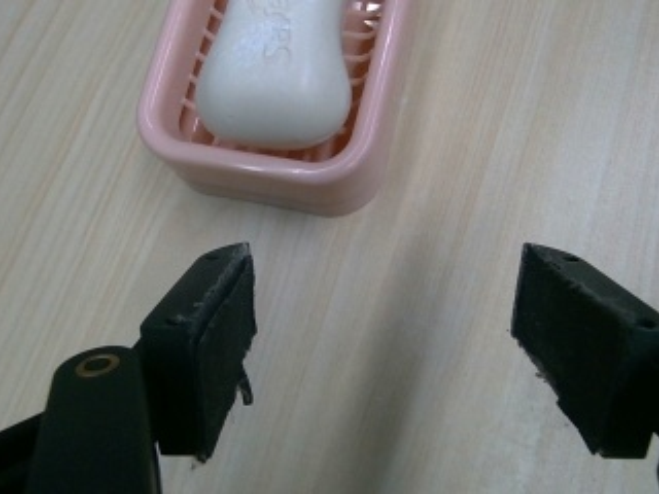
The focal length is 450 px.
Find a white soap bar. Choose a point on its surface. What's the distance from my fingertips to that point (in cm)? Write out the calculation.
Where the fingertips would meet: pixel (384, 276), depth ≈ 11.4 cm
White soap bar: pixel (274, 89), depth ≈ 13.4 cm
Ahead = object depth - fingertip depth = 13.4 - 11.4 = 2.0 cm
Right of the fingertips ≈ -3.1 cm
Down from the fingertips ≈ -5.5 cm
Total distance = sqrt(ahead^2 + right^2 + down^2) = sqrt(2.0^2 + (-3.1)^2 + (-5.5)^2) = 6.6 cm
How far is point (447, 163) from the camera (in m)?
0.17
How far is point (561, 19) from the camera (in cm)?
17.5
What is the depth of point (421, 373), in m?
0.16
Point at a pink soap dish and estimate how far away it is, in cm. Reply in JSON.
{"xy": [322, 180], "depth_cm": 14.2}
